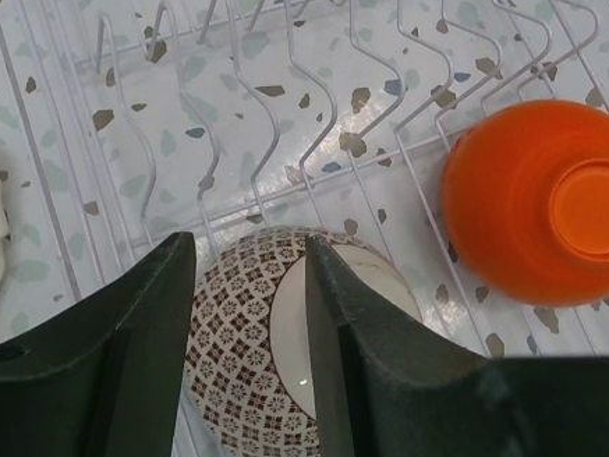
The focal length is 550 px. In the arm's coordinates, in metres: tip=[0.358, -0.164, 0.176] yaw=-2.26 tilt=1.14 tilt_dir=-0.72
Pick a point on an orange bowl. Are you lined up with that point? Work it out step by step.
Orange bowl: at (552, 201)
Going straight down, the gripper lands at: (241, 276)
Error right in the image ≈ 0.140 m
Error up in the image ≈ 0.034 m
Image right, in the arm's axes = (cos(yaw), sin(yaw)) = (cos(-2.26), sin(-2.26)) = (-0.636, -0.772)
Image up, in the arm's axes = (-sin(yaw), cos(yaw)) = (0.772, -0.636)
Move = error right × image right + error up × image up = 0.140 × (-0.636, -0.772) + 0.034 × (0.772, -0.636) = (-0.063, -0.130) m
Goal = tip + move = (0.358, -0.164) + (-0.063, -0.130) = (0.295, -0.294) m
Length of the move = √((-0.063)² + (-0.130)²) = 0.144 m
Lined up (within 0.02 m)? 0.144 ≥ 0.02, so no
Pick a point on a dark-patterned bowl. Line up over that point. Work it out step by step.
Dark-patterned bowl: at (250, 371)
Going straight down, the gripper lands at: (241, 276)
Error right in the image ≈ 0.004 m
Error up in the image ≈ -0.037 m
Image right, in the arm's axes = (cos(yaw), sin(yaw)) = (cos(-2.26), sin(-2.26)) = (-0.636, -0.772)
Image up, in the arm's axes = (-sin(yaw), cos(yaw)) = (0.772, -0.636)
Move = error right × image right + error up × image up = 0.004 × (-0.636, -0.772) + (-0.037) × (0.772, -0.636) = (-0.031, 0.020) m
Goal = tip + move = (0.358, -0.164) + (-0.031, 0.020) = (0.327, -0.144) m
Length of the move = √((-0.031)² + 0.020²) = 0.037 m
Already lined up (within 0.02 m)? 0.037 ≥ 0.02, so no
